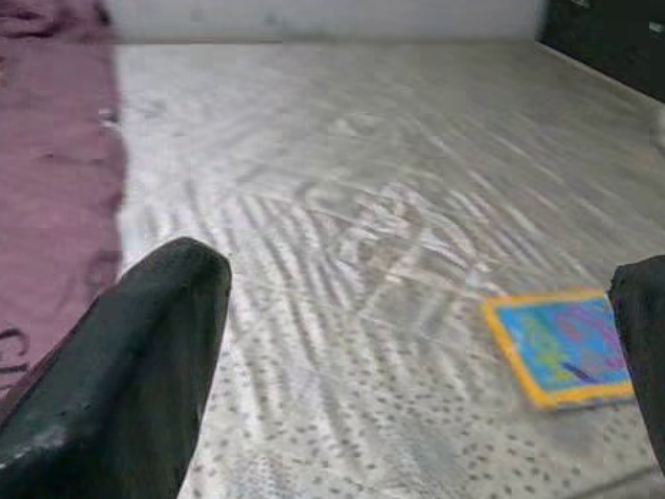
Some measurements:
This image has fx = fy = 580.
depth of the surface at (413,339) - 63.0 centimetres
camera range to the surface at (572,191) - 94.3 centimetres
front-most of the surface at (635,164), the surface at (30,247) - The surface at (30,247)
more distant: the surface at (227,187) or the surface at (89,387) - The surface at (227,187)
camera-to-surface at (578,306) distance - 68.4 centimetres
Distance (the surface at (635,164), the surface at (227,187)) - 74.6 centimetres
